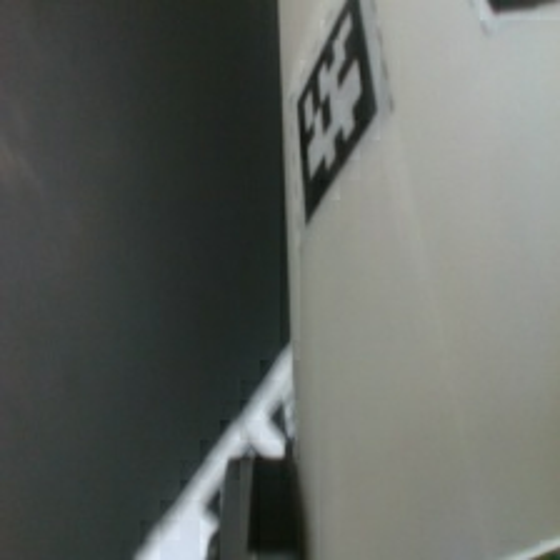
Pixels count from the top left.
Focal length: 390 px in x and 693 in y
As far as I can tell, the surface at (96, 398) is 21.9 centimetres from the camera.
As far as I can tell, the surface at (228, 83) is 18.2 centimetres from the camera.
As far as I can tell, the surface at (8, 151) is 16.2 centimetres from the camera.
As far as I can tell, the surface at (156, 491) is 25.9 centimetres from the camera.
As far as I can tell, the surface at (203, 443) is 25.8 centimetres from the camera.
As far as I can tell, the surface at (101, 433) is 22.9 centimetres from the camera.
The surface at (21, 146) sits 16.3 centimetres from the camera.
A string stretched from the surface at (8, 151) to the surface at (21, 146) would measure 0.5 centimetres.
